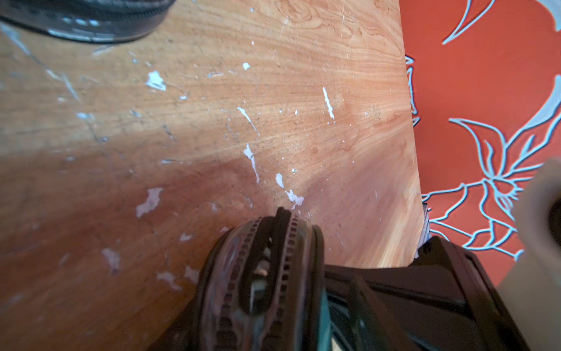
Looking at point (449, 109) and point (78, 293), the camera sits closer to point (78, 293).
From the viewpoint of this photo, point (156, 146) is 7.9 cm away.
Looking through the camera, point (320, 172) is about 16.4 cm away.
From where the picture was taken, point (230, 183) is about 10.3 cm away.
